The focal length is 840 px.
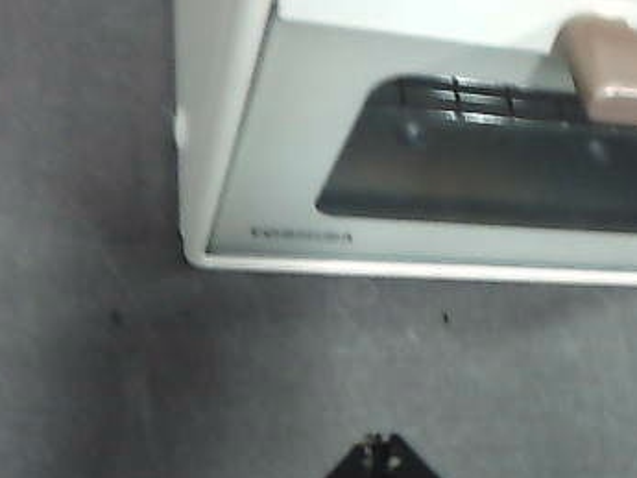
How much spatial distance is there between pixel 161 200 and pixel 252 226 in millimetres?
81

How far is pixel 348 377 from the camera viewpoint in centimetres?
36.5

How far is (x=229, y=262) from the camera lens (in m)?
0.342

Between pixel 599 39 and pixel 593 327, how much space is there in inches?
8.89

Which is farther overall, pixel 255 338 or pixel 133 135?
pixel 133 135

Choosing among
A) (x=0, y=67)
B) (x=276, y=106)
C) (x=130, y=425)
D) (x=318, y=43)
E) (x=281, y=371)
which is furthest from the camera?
(x=0, y=67)

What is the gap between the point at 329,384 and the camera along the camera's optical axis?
1.183 ft

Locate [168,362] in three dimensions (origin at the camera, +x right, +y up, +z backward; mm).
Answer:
(-62, -51, -349)

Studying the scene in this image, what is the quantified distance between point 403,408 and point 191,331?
0.321ft

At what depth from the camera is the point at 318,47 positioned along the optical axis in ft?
0.736

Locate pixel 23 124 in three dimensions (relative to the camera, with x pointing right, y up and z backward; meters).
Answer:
(-0.129, 0.050, -0.385)

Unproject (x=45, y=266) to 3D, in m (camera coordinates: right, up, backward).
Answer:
(-0.112, -0.012, -0.357)

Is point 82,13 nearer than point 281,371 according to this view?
No

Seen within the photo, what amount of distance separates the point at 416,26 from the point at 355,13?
1.7 cm

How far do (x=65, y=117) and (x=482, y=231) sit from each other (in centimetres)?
19.4

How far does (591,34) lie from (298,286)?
0.649 ft

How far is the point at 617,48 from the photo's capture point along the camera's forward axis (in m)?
0.212

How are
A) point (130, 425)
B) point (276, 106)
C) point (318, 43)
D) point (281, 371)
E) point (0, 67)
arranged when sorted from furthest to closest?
point (0, 67) > point (281, 371) > point (130, 425) > point (276, 106) > point (318, 43)

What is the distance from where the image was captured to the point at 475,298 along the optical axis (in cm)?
39.9

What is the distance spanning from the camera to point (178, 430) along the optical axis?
1.104ft

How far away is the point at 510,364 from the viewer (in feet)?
1.268

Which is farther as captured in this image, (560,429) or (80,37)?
(80,37)

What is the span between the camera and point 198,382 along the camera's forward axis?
1.141 feet
